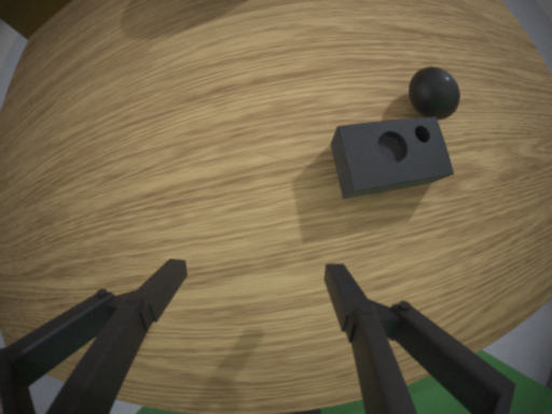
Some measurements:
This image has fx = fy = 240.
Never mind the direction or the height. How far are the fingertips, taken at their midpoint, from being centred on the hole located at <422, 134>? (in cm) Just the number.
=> 13.4
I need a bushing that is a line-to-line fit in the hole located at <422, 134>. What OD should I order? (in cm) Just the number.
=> 1.2
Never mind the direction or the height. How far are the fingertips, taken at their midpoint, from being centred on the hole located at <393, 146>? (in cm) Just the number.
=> 10.9
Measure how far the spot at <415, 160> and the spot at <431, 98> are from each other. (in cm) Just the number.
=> 5.3
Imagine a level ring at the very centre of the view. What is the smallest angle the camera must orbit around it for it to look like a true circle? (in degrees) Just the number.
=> 8
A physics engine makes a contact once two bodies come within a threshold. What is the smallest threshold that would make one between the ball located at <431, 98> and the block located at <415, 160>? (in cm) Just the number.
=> 0.8
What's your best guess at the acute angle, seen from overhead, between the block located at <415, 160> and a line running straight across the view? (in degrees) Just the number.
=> 10
